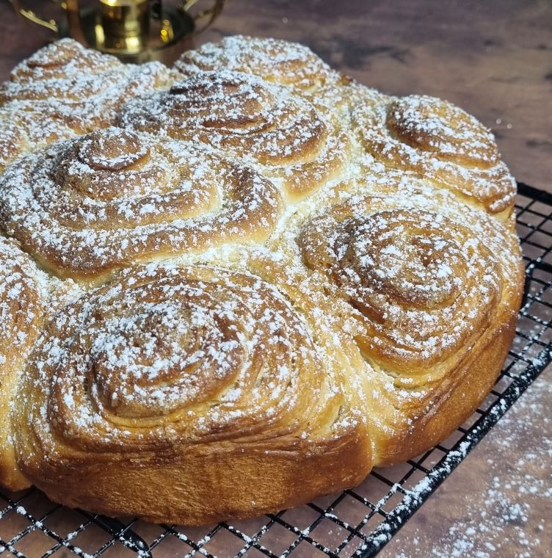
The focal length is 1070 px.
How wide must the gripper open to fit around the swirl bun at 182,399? ~4.1 inches
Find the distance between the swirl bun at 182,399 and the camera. ~12.5 inches
